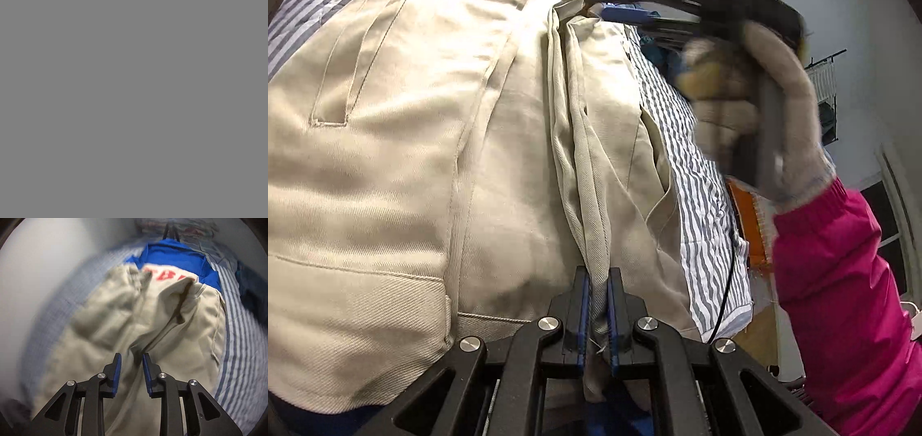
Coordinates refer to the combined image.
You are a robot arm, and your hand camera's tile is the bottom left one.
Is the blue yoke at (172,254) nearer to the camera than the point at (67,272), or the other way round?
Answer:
the blue yoke at (172,254)
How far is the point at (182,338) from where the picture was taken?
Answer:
approximately 13.2 cm
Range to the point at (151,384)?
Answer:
approximately 6.6 cm
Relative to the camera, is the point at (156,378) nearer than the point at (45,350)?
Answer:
yes
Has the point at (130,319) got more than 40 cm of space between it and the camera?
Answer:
no
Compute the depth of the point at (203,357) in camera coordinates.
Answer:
approximately 11.9 cm
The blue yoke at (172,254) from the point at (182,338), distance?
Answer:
approximately 30.1 cm
